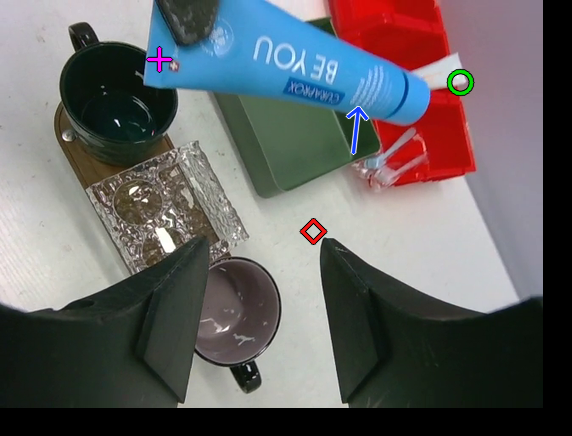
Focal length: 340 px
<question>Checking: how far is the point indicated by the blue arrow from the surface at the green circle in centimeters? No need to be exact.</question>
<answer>46</answer>
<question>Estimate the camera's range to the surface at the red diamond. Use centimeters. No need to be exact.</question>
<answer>47</answer>
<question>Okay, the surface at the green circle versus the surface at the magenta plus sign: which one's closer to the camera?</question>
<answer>surface at the magenta plus sign</answer>
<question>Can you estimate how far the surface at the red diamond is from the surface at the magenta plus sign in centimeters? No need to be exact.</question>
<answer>37</answer>
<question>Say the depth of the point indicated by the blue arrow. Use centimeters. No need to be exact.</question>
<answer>17</answer>
